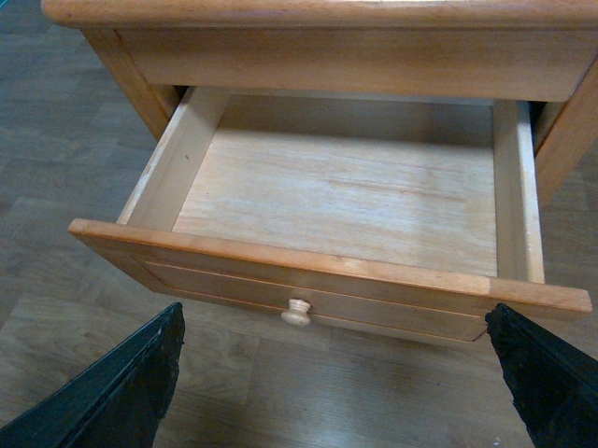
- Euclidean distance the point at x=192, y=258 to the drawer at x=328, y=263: 4.2 in
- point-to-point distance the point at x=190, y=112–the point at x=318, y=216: 7.1 in
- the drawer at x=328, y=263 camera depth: 9.6 in
